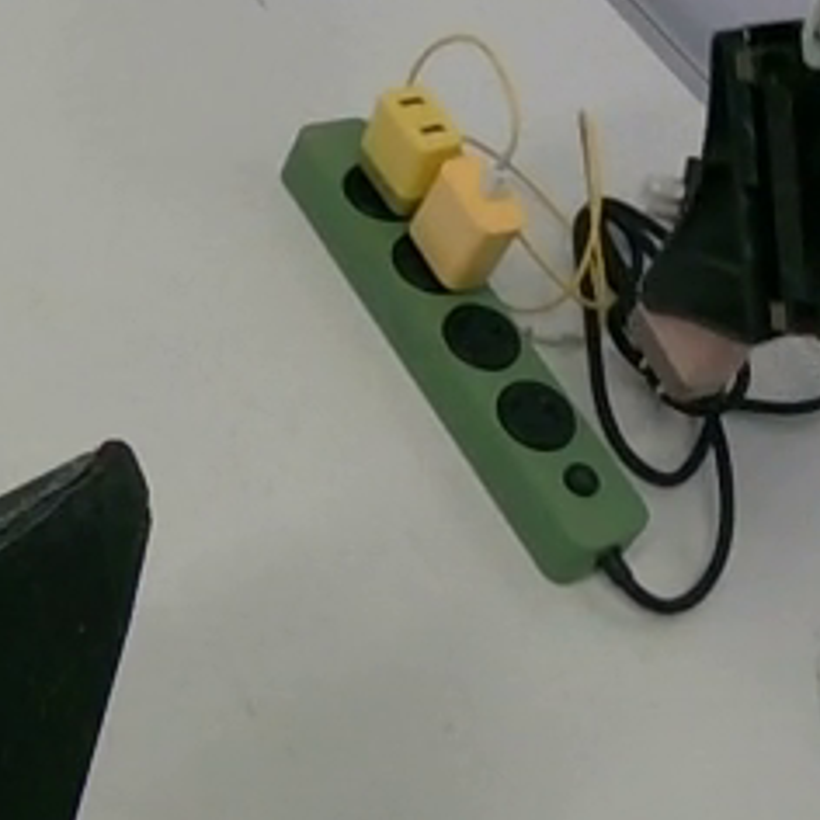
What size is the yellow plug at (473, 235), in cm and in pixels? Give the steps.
Physical size ~ 4.3 cm
Edge pixels: (430, 192), (499, 261)
Size in pixels = sqrt((499 - 430)**2 + (261 - 192)**2) = 98 px
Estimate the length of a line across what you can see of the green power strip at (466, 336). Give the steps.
Physical size ~ 5.0 cm
Edge pixels: (410, 374), (502, 313)
Size in pixels = sqrt((502 - 410)**2 + (374 - 313)**2) = 110 px
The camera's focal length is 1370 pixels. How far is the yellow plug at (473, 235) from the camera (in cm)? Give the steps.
Depth = focal length * physical size / size in pixels = 1370 * 4.3 / 98 = 60.1 cm
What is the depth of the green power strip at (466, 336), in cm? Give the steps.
Depth = focal length * physical size / size in pixels = 1370 * 5.0 / 110 = 62.3 cm
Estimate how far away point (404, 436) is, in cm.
59.4
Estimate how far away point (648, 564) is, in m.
0.606
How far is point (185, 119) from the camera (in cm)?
65.5
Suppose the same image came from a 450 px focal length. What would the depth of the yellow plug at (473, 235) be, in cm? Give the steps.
Depth = focal length * physical size / size in pixels = 450 * 4.3 / 98 = 19.7 cm
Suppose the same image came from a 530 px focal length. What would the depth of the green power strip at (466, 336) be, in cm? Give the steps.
Depth = focal length * physical size / size in pixels = 530 * 5.0 / 110 = 24.1 cm
